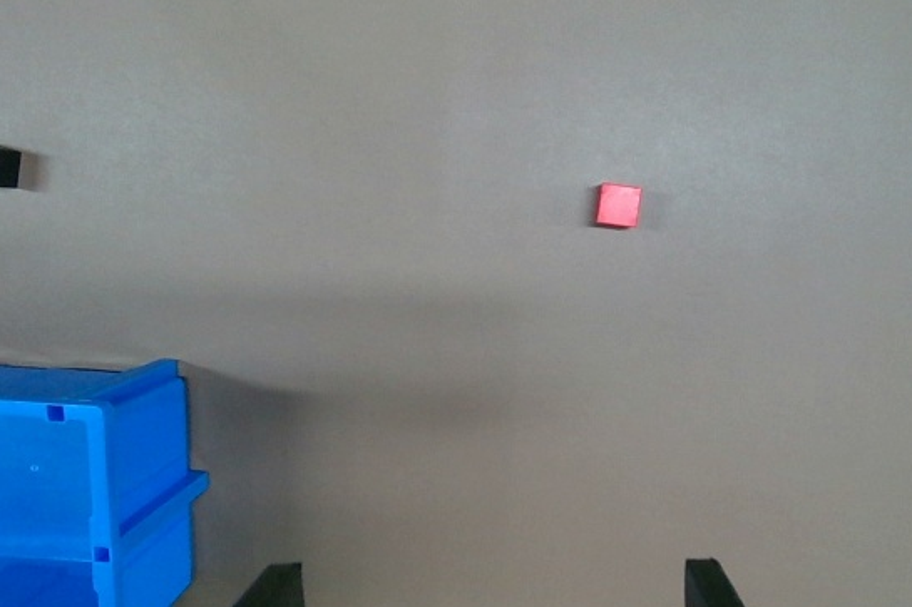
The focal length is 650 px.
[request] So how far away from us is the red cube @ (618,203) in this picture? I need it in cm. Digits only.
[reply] 56.4
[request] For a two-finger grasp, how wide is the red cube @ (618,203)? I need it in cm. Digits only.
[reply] 3.9
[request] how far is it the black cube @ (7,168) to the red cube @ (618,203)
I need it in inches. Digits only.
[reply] 22.0
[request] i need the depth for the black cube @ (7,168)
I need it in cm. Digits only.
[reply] 58.8
